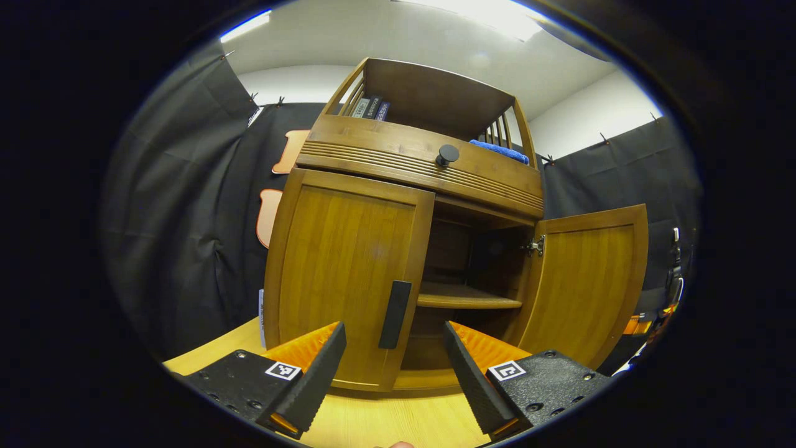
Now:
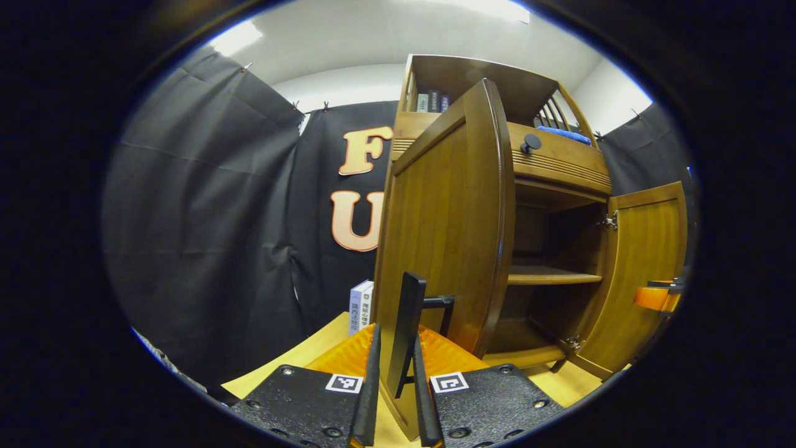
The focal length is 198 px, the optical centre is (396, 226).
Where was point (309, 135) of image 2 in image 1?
[255, 129]
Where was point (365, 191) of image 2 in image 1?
hidden
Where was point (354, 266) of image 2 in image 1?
hidden
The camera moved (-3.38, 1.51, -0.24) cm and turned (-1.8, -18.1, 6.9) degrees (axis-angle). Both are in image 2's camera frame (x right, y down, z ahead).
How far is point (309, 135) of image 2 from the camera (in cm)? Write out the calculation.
In image 1: (255, 129)
Lens distortion: too large to triangulate
Depth ≈ 47.0 cm
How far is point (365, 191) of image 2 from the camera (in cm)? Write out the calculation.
In image 1: hidden, so can't triangulate
Depth ≈ 43.8 cm
